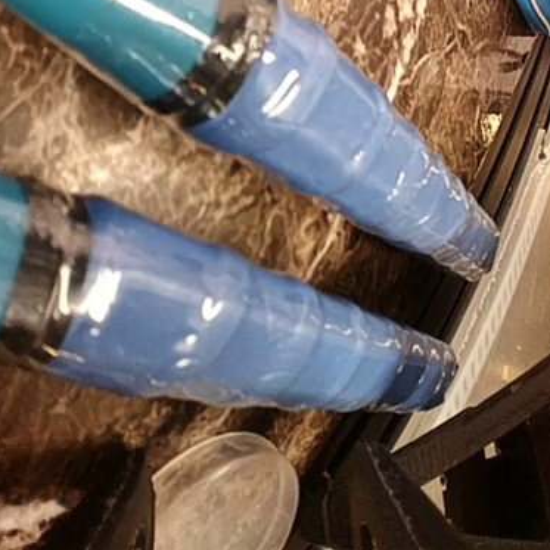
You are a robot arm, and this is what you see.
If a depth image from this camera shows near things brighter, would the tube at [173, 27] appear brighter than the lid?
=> yes
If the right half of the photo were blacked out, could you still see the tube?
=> yes
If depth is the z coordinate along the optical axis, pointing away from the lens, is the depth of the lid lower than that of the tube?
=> no
